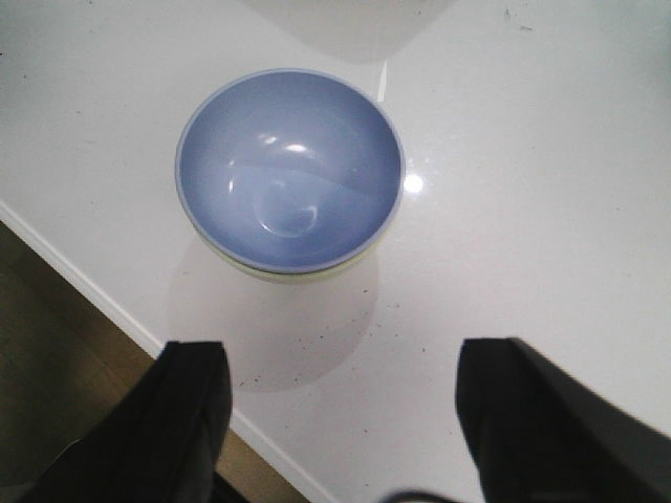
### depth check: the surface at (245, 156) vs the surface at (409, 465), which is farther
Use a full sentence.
Comparing the surface at (409, 465) and the surface at (245, 156), the more distant object is the surface at (245, 156).

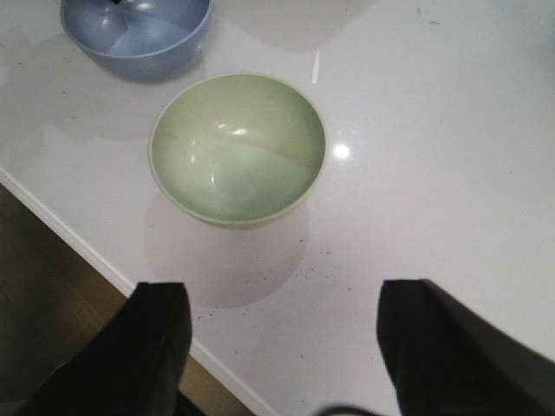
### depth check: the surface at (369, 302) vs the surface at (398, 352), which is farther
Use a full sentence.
Comparing the surface at (398, 352) and the surface at (369, 302), the more distant object is the surface at (369, 302).

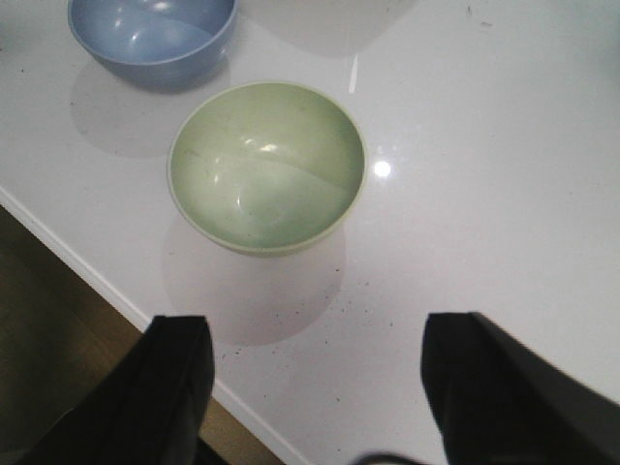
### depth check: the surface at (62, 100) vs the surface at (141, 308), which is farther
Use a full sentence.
Comparing the surface at (141, 308) and the surface at (62, 100), the more distant object is the surface at (62, 100).

